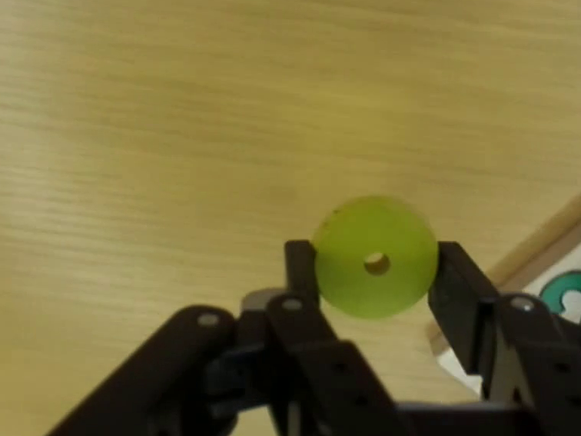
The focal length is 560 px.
the yellow token seen at (350, 289) distance to camera: 16 cm
the spot at pixel (16, 428) → the yellow token seen at (350, 289) length: 22 cm
the spot at pixel (16, 428) depth estimate: 29 cm
lens-to-spot at pixel (8, 185) distance: 23 cm
the spot at pixel (546, 231) depth beyond the spot at pixel (370, 247): 8 cm
